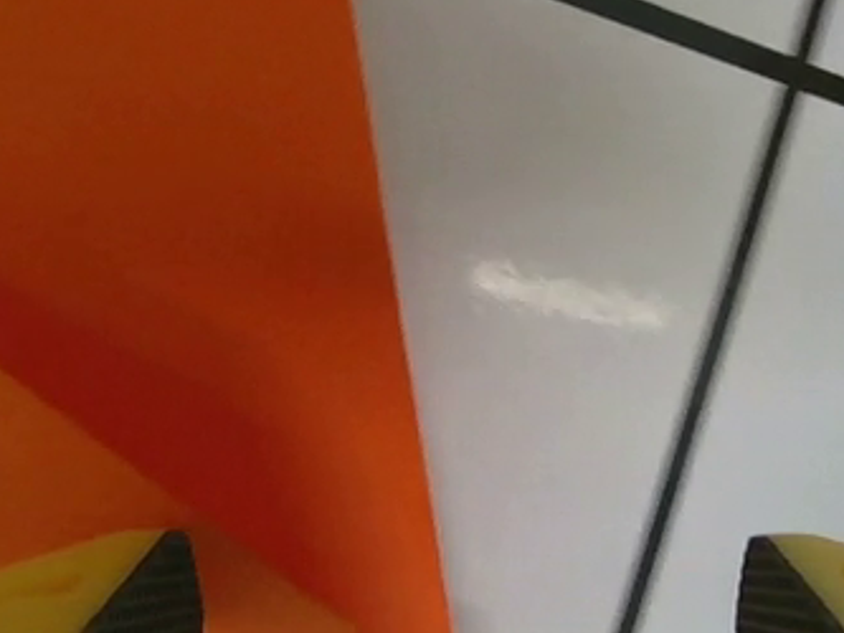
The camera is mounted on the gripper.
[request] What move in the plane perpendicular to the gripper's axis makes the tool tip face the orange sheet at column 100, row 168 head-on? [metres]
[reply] 0.041 meters to the left, 0.027 meters up
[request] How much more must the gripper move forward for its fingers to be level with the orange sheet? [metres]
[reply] 0.034 meters
